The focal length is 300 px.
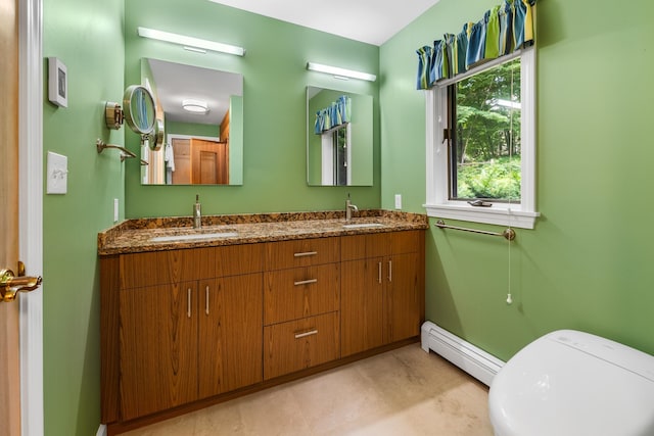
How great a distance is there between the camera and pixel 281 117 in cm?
226

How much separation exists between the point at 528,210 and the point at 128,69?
2.42 meters

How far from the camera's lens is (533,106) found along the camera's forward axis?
4.89 ft

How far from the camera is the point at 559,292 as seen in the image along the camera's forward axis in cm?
144

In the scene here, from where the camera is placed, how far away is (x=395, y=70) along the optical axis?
244 centimetres

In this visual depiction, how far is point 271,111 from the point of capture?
7.30 feet

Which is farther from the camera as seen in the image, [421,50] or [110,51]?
[421,50]

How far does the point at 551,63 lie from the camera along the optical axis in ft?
4.69

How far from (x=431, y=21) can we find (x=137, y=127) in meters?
1.98

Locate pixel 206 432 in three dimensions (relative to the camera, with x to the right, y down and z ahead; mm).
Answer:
(-565, 1010, 1431)

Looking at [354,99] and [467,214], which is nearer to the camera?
[467,214]

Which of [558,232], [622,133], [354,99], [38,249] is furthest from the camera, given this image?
[354,99]

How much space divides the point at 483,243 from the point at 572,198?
1.69 feet

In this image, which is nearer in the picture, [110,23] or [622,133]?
[622,133]

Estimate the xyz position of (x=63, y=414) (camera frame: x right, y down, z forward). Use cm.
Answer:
(-81, 60, 93)

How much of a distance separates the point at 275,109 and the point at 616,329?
7.35 feet

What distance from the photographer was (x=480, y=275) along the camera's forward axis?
181 centimetres

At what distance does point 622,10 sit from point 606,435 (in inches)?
58.8

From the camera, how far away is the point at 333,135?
95.7 inches

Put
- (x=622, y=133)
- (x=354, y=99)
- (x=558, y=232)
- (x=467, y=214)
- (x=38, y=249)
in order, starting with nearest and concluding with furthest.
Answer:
(x=38, y=249) < (x=622, y=133) < (x=558, y=232) < (x=467, y=214) < (x=354, y=99)

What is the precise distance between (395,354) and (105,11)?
2.52 meters

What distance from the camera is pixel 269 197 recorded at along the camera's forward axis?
2.25 m

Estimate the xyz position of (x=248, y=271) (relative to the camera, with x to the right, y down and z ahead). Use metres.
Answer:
(-0.41, 0.28, 1.60)
